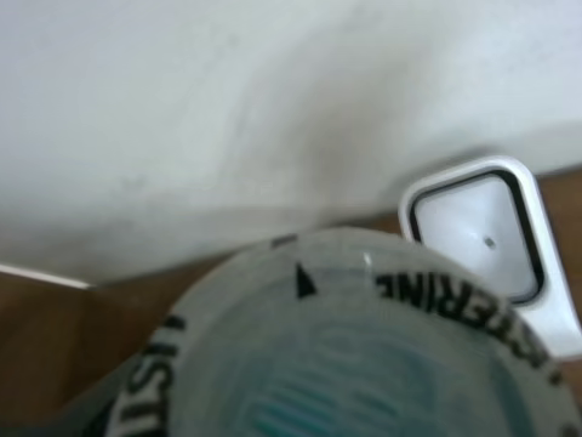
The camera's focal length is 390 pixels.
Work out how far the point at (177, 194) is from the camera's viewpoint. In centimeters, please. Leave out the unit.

41.0

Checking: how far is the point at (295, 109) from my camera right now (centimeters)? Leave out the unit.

26.9

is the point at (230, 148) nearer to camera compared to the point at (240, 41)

no

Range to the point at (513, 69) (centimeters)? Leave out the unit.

21.3

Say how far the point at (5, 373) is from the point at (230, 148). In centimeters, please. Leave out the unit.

69.1

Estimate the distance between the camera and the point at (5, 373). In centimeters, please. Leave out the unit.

73.2

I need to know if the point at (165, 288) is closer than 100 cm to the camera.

yes

